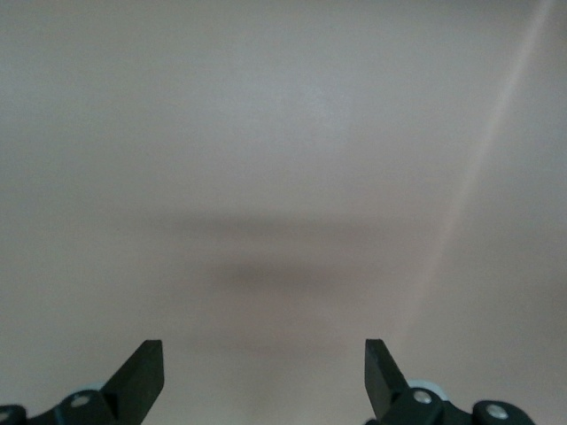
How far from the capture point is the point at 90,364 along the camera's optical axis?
615 millimetres

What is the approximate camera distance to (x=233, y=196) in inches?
22.13

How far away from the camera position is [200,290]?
0.591 metres

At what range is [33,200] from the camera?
1.835 feet

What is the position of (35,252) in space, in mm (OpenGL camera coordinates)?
(-423, -62, -575)

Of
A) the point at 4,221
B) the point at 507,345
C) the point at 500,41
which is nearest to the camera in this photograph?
the point at 500,41

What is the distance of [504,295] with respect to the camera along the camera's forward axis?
59.8cm

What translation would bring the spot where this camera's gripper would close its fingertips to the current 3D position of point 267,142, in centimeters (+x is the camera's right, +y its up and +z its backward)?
(-2.0, 17.9, -38.3)

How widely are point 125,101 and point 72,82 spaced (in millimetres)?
85

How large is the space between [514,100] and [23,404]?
0.999m

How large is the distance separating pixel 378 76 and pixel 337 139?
0.375 feet

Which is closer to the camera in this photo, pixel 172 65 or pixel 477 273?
pixel 172 65

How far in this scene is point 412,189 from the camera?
1.846ft

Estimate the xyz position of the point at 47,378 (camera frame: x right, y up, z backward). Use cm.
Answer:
(-43.4, -29.5, -61.9)

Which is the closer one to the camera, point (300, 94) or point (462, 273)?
point (300, 94)

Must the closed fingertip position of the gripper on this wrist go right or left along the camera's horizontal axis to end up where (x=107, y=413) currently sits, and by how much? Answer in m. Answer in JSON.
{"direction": "left", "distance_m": 0.044}

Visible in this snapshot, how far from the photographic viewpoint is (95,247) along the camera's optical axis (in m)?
0.575

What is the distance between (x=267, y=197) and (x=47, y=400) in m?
0.556

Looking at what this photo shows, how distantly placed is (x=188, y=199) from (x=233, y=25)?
277 mm

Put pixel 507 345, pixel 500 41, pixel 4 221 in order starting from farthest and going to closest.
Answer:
pixel 507 345
pixel 4 221
pixel 500 41

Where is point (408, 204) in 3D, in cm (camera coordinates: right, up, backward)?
(20.3, 2.0, -56.7)

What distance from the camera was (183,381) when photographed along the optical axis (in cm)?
62.3

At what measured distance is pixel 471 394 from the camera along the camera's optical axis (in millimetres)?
634

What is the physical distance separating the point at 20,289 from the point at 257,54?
1.844 feet

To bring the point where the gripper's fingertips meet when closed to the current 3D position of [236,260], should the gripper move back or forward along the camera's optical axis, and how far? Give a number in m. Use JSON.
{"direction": "forward", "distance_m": 0.418}

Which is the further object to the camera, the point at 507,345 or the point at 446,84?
the point at 507,345

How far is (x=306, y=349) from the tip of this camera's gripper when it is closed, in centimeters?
48.5
